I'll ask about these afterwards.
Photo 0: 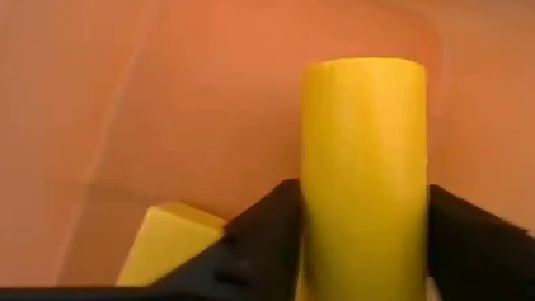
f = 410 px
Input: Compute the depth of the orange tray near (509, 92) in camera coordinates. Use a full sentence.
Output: Seen from the camera, the orange tray near (509, 92) lies at a depth of 14.7 centimeters.
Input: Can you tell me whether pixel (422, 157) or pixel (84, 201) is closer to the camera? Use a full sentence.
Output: Comparing pixel (422, 157) and pixel (84, 201), the smaller distance from the camera belongs to pixel (422, 157).
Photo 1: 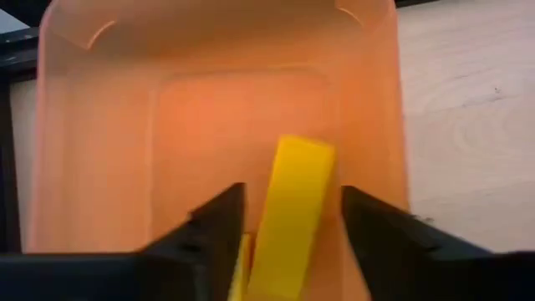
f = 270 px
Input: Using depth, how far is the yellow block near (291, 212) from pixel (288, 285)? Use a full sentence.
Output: The yellow block near (291, 212) and pixel (288, 285) are 3.1 centimeters apart.
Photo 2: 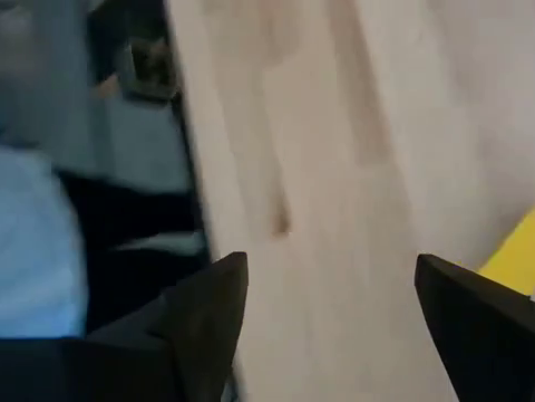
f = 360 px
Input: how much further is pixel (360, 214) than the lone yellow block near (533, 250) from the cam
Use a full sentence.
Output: Seen from the camera, pixel (360, 214) lies further off than the lone yellow block near (533, 250) by about 7.5 centimeters.
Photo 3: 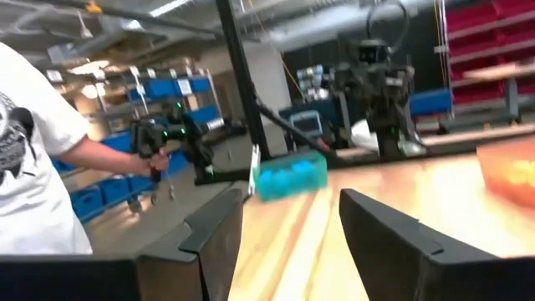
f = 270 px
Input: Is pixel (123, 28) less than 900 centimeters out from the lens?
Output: yes
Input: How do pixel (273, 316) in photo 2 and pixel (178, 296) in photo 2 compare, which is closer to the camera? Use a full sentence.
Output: Of pixel (273, 316) in photo 2 and pixel (178, 296) in photo 2, the camera is closer to pixel (178, 296) in photo 2.
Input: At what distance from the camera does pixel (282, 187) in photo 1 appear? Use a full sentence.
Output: The range from the camera to pixel (282, 187) in photo 1 is 11.9 centimeters.
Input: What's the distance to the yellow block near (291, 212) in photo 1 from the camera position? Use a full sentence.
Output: From the lens, the yellow block near (291, 212) in photo 1 is about 11.7 centimeters away.
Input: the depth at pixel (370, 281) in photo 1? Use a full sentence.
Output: The estimated depth of pixel (370, 281) in photo 1 from the camera is 8.3 centimeters.
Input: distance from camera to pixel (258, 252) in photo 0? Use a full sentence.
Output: Seen from the camera, pixel (258, 252) in photo 0 lies at a depth of 7.0 centimeters.
